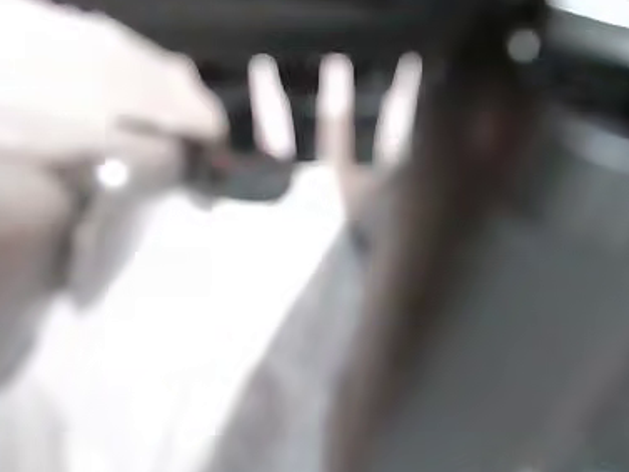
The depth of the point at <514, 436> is 7.2 cm.
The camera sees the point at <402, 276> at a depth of 6.4 cm.
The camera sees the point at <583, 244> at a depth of 4.7 cm.
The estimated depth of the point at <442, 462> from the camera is 8.0 cm.
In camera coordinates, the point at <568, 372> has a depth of 6.1 cm.
